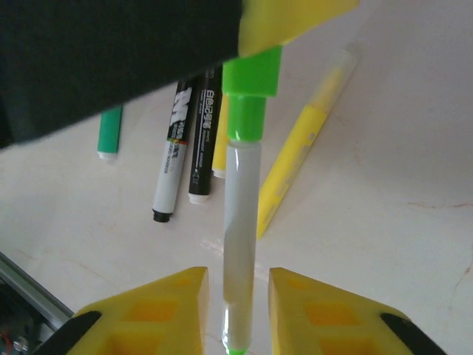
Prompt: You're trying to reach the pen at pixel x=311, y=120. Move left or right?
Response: right

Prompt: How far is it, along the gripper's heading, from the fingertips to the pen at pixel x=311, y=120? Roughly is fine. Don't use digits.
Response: four inches

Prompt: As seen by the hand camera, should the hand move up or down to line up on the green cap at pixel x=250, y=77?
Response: up

